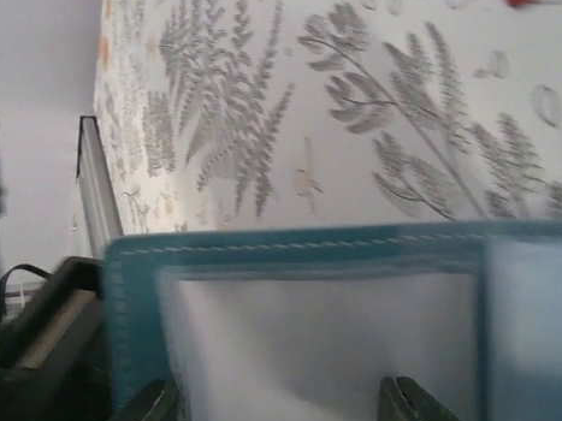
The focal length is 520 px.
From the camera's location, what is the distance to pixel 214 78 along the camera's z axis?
21.8 cm

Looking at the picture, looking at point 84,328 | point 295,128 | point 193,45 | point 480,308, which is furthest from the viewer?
point 193,45

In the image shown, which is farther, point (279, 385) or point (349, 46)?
point (349, 46)

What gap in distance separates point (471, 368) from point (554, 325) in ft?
0.063

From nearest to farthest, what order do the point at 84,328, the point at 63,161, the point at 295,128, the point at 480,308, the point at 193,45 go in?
the point at 480,308 < the point at 84,328 < the point at 295,128 < the point at 193,45 < the point at 63,161

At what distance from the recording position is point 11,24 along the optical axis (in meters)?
0.460

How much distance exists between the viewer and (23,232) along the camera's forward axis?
642 mm

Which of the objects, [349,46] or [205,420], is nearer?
[205,420]

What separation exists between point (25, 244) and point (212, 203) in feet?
1.723

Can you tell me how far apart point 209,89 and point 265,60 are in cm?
5.3

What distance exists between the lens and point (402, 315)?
98 mm

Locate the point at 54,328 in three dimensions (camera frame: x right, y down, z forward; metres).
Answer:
(-0.056, 0.030, 0.128)

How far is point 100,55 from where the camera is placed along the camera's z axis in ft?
1.517

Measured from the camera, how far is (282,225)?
6.63 inches

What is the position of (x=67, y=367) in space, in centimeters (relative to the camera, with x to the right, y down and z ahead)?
(-4.7, 3.4, 11.1)

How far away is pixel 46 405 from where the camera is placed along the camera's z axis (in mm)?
104

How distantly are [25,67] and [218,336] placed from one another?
48.7cm

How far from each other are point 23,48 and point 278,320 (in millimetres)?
482

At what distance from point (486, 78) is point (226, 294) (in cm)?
6.3

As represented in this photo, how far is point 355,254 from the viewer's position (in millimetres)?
99

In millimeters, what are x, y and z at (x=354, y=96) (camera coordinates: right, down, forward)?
(19, -29, 132)

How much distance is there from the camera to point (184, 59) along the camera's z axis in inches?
9.90
